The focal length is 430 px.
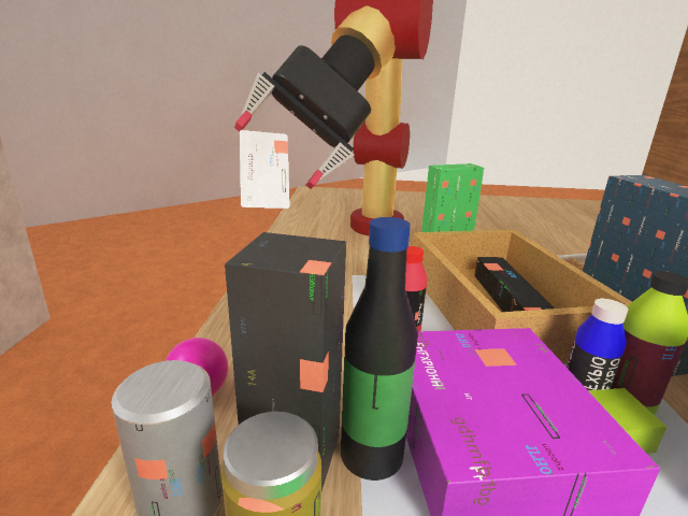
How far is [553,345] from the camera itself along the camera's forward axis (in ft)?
1.74

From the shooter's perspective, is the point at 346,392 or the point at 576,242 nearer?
the point at 346,392

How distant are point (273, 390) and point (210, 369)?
0.14 m

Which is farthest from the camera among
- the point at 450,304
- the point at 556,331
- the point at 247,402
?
the point at 450,304

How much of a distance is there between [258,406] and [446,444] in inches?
6.05

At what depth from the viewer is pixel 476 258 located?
0.80 meters

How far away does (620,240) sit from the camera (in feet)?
1.87

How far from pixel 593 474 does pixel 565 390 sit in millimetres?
95

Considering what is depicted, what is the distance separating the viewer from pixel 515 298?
620 mm

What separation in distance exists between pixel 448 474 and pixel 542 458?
0.258 ft

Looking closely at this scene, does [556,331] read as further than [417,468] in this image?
Yes

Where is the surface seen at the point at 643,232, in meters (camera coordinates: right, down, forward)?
(0.377, -0.032, 0.536)

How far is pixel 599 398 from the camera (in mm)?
440

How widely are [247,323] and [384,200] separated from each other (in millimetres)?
686

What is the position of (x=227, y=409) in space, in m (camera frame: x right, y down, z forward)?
(-0.125, 0.161, 0.454)

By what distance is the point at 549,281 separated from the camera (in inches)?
27.06

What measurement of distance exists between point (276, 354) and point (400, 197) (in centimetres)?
103.0

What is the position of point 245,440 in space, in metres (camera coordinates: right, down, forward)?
(-0.062, 0.114, 0.266)

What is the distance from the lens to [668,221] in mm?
503

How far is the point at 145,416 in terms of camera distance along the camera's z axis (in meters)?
0.28

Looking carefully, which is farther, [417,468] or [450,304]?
[450,304]

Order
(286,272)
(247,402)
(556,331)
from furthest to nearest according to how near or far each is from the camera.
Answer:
(556,331) > (247,402) > (286,272)

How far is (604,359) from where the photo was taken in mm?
439
